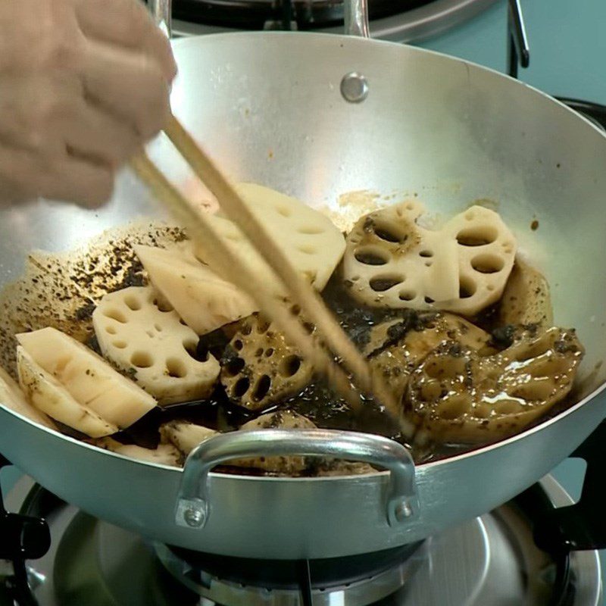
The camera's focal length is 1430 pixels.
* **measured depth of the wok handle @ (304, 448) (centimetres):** 47.9
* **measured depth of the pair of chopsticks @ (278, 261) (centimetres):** 62.7
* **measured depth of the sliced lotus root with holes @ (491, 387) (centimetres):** 60.6
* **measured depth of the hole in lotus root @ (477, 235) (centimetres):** 72.4
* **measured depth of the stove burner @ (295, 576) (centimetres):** 58.6
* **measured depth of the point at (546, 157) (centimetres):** 72.1
